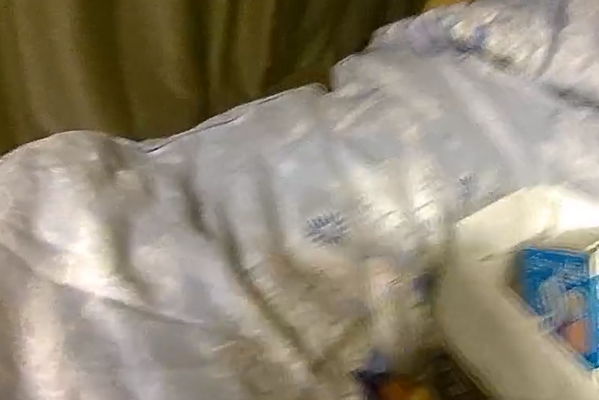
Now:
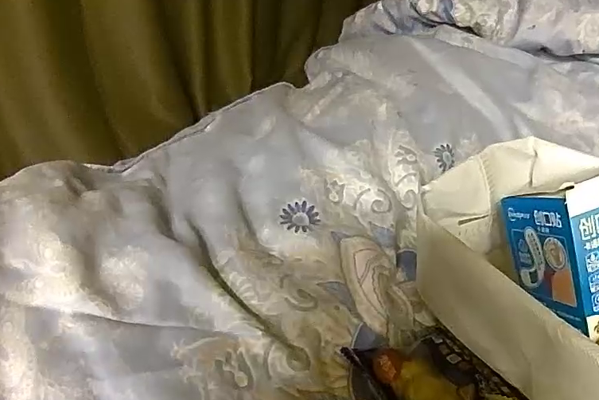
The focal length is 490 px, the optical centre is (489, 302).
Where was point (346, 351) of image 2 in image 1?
[360, 371]
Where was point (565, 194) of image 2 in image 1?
[591, 252]
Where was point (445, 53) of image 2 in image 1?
[475, 82]
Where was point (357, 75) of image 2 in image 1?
[388, 90]
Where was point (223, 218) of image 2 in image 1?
[253, 219]
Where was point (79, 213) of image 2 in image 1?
[114, 193]
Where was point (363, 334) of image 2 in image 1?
[377, 355]
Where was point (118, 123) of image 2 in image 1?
[133, 89]
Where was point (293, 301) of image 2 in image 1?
[316, 314]
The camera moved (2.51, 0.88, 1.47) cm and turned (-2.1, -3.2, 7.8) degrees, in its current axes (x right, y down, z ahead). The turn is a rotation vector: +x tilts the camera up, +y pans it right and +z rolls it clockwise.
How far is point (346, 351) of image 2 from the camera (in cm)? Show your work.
In image 1: (360, 371)
Lens distortion: small
Without the rotation = (360, 371) rotated by (2.1, 3.2, -7.8) degrees = (398, 367)
Disparity in x = 398 - 346 = 52 px
Pixels from centre = 398 - 489 = -91 px
Depth = (focal length · move right - pixels from centre · move ahead) / disparity = (490 · 2.51 - (-91) · 1.47) / 52 = (1229.9 - (-133.77)) / 52 = 1363.67 / 52 = 26.2 cm
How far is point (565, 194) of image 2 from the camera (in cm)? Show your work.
In image 1: (591, 252)
Lens distortion: small
Without the rotation = (591, 252) rotated by (2.1, 3.2, -7.8) degrees = (611, 218)
Disparity in x = 611 - 565 = 46 px
Pixels from centre = 611 - 489 = 122 px
Depth = (focal length · move right - pixels from centre · move ahead) / disparity = (490 · 2.51 - 122 · 1.47) / 46 = (1229.9 - 179.34) / 46 = 1050.56 / 46 = 22.8 cm
